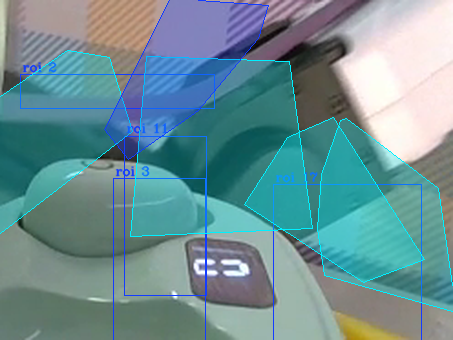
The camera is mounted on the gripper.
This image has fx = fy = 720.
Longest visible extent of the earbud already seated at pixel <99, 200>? Roughly 21 millimeters.
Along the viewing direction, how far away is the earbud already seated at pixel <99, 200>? Roughly 83 millimeters.
